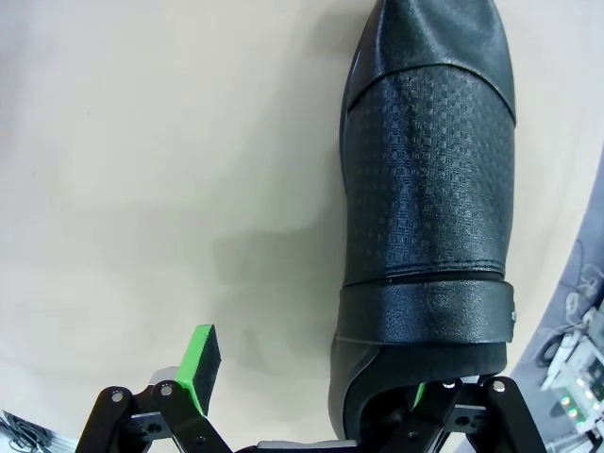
| farther from camera (the point at (433,420) vs the point at (69,300)) | The point at (69,300). |
| straight-line distance the point at (433,420) to the point at (580,112) | 20.7cm. |
| nearer the camera, the point at (359,242) or the point at (326,184) | The point at (359,242). |
| depth of the point at (200,281) | 20.2cm. |
| the point at (580,112) distance from viewpoint | 15.7cm. |
| the point at (39,134) depth value | 15.6cm. |
